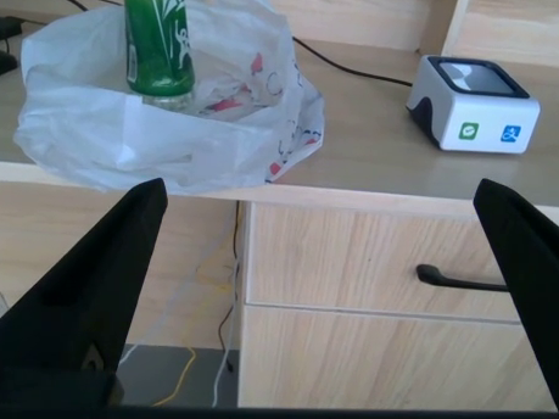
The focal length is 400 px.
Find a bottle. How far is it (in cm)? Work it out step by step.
Pixel: (161, 71)
Endpoints: (128, 47), (188, 43)
Apparent size = sqrt((188 - 128)^2 + (47 - 43)^2) = 60 px
Physical size ≈ 5.7 cm
Distance = focal length * physical size / apparent size = 400 * 5.7 / 60 = 38.0 cm
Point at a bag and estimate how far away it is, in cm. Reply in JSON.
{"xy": [203, 151], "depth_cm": 26.0}
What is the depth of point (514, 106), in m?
0.376
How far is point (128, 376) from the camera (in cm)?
103.7
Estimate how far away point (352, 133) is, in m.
0.402
